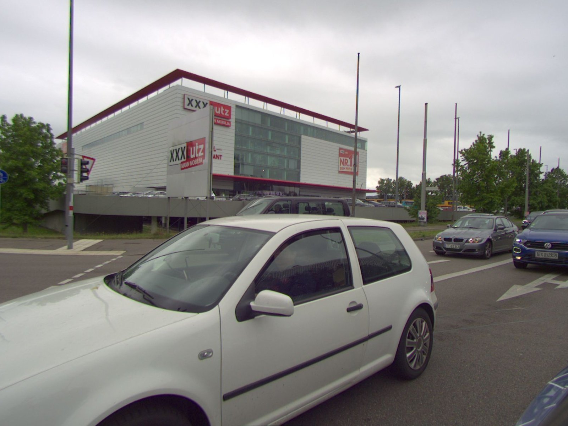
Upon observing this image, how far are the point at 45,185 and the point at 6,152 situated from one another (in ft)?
12.1

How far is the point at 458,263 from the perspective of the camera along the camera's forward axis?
1032 cm

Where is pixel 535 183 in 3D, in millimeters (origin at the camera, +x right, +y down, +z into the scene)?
(37968, -4365, 54117)

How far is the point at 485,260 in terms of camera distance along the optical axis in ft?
37.0

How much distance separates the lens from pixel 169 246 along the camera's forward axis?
10.2 ft

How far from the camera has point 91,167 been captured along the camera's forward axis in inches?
521

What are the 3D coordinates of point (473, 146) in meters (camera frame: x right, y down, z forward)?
(22.81, -7.75, 42.95)

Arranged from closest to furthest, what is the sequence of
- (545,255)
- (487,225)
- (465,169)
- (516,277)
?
(516,277) → (545,255) → (487,225) → (465,169)

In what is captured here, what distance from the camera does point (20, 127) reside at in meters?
24.6

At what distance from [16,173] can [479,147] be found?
4564 cm

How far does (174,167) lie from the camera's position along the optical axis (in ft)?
64.1

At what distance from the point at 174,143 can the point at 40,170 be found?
12.3 m

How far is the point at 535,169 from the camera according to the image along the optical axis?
2009 inches

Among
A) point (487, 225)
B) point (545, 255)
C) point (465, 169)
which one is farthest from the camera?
point (465, 169)

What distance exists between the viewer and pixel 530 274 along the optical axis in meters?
8.57

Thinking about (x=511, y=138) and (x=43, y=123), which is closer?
(x=43, y=123)

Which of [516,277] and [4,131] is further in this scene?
[4,131]

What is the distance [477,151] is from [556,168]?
44.3 m

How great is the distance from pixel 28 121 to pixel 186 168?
14.1 meters

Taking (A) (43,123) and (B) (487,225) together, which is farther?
(A) (43,123)

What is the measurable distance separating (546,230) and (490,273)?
82.2 inches

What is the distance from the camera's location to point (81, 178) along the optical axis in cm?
1238

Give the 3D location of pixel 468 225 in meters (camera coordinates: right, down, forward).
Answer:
(7.22, 0.48, 13.96)
